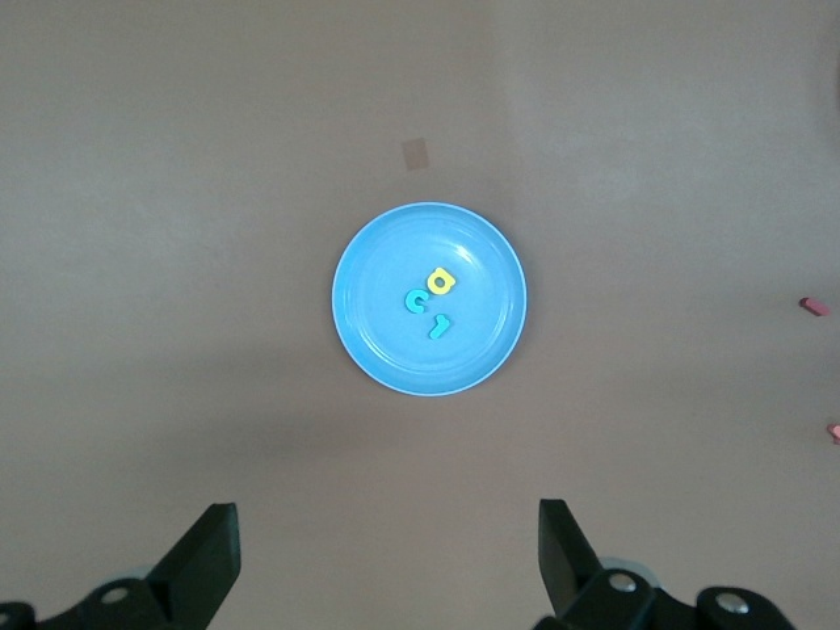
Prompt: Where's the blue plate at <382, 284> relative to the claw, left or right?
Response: Left.

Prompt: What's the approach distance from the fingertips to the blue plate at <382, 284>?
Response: 377mm.

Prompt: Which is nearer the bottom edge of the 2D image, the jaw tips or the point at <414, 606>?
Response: The point at <414, 606>.

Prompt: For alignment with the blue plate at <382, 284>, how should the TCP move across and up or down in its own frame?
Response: Left by 34mm, up by 68mm.

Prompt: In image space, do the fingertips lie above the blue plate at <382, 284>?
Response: No.

